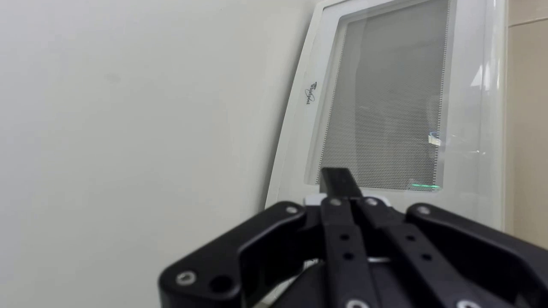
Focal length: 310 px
> Less than 20 cm from the camera: is that where the spot at pixel [190, 48] is? Return a boolean.
false
> how far between the Whirlpool name at [310, 93] and the spot at pixel [127, 205]
31.0 cm
> Estimate how far from the lens the spot at pixel [149, 208] is.
32.9 cm
> Find the distance between the Whirlpool name at [310, 93] and the camera.
49.4 cm
> Need depth of the spot at pixel [134, 107] from the camera.
31.2 cm
